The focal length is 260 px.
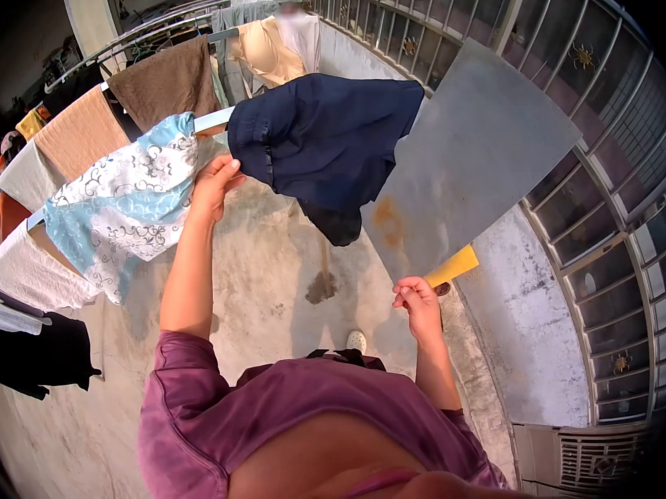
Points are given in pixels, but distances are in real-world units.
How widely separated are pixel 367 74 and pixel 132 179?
5.344 feet

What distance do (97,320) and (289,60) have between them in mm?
1966

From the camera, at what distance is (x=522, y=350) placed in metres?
0.945

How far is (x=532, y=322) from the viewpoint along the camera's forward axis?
882 millimetres

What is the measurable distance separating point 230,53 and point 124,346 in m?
1.707

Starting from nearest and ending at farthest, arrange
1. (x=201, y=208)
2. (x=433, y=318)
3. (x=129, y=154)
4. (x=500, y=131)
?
(x=129, y=154) < (x=201, y=208) < (x=433, y=318) < (x=500, y=131)

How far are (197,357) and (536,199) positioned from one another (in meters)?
1.219

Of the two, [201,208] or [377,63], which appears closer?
[201,208]

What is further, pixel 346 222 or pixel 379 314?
pixel 379 314

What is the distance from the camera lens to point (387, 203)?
1.411 metres

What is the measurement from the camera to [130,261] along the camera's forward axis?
0.445 meters

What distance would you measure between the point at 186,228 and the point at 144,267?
153.4cm

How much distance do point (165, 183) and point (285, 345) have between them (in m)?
1.184

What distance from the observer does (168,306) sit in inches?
12.78

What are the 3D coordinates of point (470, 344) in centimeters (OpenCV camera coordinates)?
(82.8, 55.8, 128.6)

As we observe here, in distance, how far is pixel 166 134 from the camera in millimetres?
274

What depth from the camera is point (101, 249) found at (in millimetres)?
342

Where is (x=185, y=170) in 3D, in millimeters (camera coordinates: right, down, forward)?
(-205, -112, 301)

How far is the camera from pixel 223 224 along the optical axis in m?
1.535

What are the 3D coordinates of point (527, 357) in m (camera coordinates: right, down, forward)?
(0.985, 0.532, 0.908)

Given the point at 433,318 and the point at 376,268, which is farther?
the point at 376,268

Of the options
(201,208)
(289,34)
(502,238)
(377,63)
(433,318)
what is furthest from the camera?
(377,63)

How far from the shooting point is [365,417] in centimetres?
21.6
